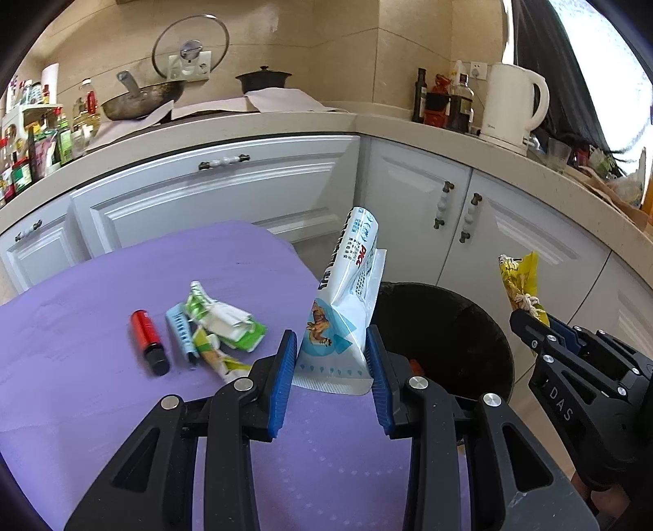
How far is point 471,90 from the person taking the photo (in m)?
0.58

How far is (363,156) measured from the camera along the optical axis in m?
0.69

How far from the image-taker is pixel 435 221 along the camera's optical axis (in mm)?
528

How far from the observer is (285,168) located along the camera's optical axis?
0.59 meters

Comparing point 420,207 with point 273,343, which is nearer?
point 273,343

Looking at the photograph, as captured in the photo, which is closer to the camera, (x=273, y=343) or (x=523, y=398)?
(x=273, y=343)

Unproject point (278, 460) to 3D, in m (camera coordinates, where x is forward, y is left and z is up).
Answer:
(0.129, 0.033, -0.122)

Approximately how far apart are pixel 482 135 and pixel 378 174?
1.097 feet

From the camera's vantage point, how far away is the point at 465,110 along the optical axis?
616 millimetres

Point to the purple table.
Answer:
(82,319)

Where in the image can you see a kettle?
[514,106]

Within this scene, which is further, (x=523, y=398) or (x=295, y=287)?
(x=523, y=398)

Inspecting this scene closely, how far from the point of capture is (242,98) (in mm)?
540

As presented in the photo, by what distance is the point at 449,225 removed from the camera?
0.53 metres

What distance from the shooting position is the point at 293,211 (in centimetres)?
67.7

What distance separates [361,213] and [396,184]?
564mm

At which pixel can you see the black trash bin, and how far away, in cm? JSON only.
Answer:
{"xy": [469, 339], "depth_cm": 36.8}

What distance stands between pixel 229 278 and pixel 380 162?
563mm

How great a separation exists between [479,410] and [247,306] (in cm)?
22.1

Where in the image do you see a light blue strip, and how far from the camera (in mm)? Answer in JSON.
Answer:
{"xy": [182, 331], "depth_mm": 187}

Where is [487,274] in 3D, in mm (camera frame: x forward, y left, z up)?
(481, -351, 1)
